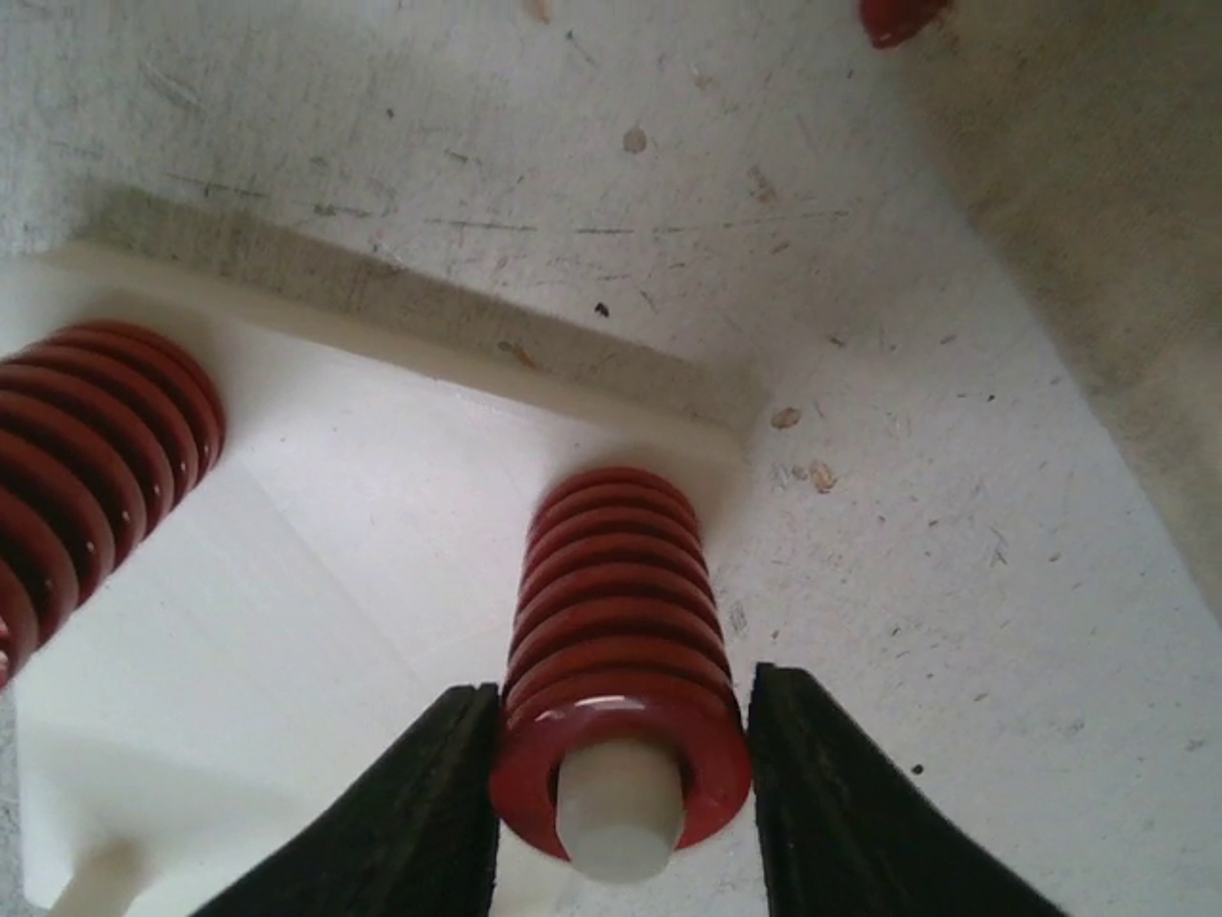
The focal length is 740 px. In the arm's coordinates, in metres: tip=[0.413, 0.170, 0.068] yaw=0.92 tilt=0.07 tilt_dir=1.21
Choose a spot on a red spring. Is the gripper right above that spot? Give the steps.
Red spring: at (615, 631)
Spot straight below the gripper: (612, 711)
Offset right in the picture ≈ 0.001 m
Offset up in the picture ≈ 0.015 m
Picture right, in the arm's axes = (cos(yaw), sin(yaw)) = (cos(0.92), sin(0.92)) = (0.606, 0.796)
Picture up, in the arm's axes = (-sin(yaw), cos(yaw)) = (-0.796, 0.606)
Move = offset right × picture right + offset up × picture up = 0.001 × (0.606, 0.796) + 0.015 × (-0.796, 0.606) = (-0.011, 0.010) m
Goal = tip + move = (0.413, 0.170) + (-0.011, 0.010) = (0.402, 0.180) m
Distance to move = √((-0.011)² + 0.010²) = 0.015 m
Lined up (within 0.02 m)? 0.015 < 0.02, so yes
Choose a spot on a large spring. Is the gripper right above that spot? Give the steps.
Large spring: at (615, 574)
Spot straight below the gripper: (612, 711)
Offset right in the picture ≈ 0.002 m
Offset up in the picture ≈ 0.018 m
Picture right, in the arm's axes = (cos(yaw), sin(yaw)) = (cos(0.92), sin(0.92)) = (0.606, 0.796)
Picture up, in the arm's axes = (-sin(yaw), cos(yaw)) = (-0.796, 0.606)
Move = offset right × picture right + offset up × picture up = 0.002 × (0.606, 0.796) + 0.018 × (-0.796, 0.606) = (-0.013, 0.012) m
Goal = tip + move = (0.413, 0.170) + (-0.013, 0.012) = (0.400, 0.182) m
Distance to move = √((-0.013)² + 0.012²) = 0.018 m
Lined up (within 0.02 m)? 0.018 < 0.02, so yes
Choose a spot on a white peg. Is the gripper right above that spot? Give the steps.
White peg: at (617, 812)
Spot straight below the gripper: (612, 711)
Offset right in the picture ≈ 0.000 m
Offset up in the picture ≈ 0.008 m (measured parallel to the ground, though from here the point appears below the landing spot)
Picture right, in the arm's axes = (cos(yaw), sin(yaw)) = (cos(0.92), sin(0.92)) = (0.606, 0.796)
Picture up, in the arm's axes = (-sin(yaw), cos(yaw)) = (-0.796, 0.606)
Move = offset right × picture right + offset up × picture up = 0.000 × (0.606, 0.796) + 0.008 × (-0.796, 0.606) = (-0.006, 0.005) m
Goal = tip + move = (0.413, 0.170) + (-0.006, 0.005) = (0.407, 0.175) m
Distance to move = √((-0.006)² + 0.005²) = 0.008 m
Lined up (within 0.02 m)? 0.008 < 0.02, so yes
